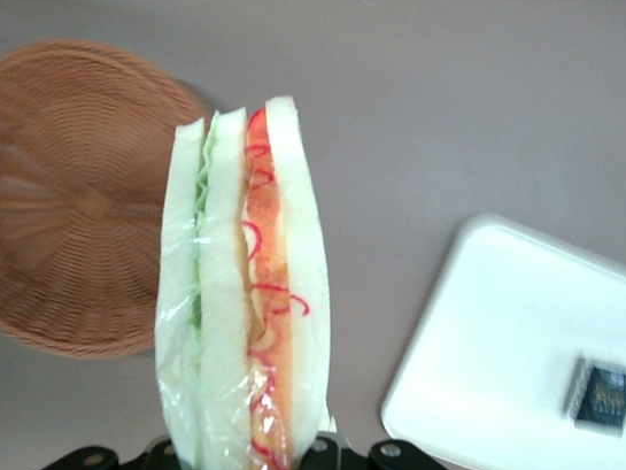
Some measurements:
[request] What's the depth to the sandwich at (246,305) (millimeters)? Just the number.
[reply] 114
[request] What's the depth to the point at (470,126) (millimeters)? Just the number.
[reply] 451
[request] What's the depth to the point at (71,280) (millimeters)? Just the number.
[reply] 457
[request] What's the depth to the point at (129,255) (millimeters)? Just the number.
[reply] 455
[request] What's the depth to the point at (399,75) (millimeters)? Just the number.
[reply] 445
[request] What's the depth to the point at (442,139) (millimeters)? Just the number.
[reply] 453
